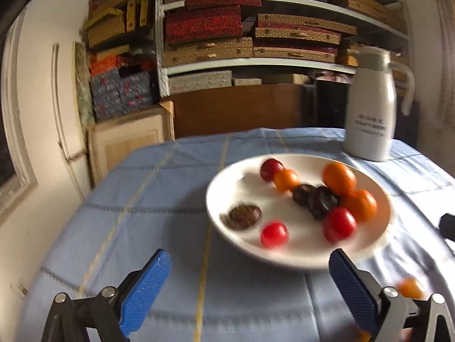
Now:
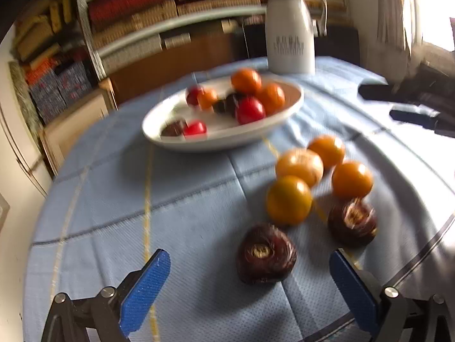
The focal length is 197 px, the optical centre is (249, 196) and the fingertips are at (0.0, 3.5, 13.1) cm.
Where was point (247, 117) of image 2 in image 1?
[336, 233]
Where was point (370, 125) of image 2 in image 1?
[441, 246]
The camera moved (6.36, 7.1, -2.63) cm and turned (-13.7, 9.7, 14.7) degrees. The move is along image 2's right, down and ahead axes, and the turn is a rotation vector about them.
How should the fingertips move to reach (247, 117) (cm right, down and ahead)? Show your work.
In image 1: (336, 233)
Lens distortion: too large to triangulate
Depth: about 23.6 cm
Right of the camera: about -0.3 cm
Down from the camera: about -10.1 cm
From the fingertips = (right, down, depth) - fingertips = (-0.3, -10.1, 23.6) - (0.0, 3.5, 13.1) = (-0.3, -13.6, 10.5) cm
Between the fingers? no
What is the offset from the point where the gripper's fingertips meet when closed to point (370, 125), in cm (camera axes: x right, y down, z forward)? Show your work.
In image 1: (441, 246)
Lens distortion: too large to triangulate
Depth: about 24.9 cm
Right of the camera: about 19.0 cm
Down from the camera: about -11.1 cm
From the fingertips = (right, down, depth) - fingertips = (19.0, -11.1, 24.9) - (0.0, 3.5, 13.1) = (19.0, -14.6, 11.8) cm
Between the fingers? no
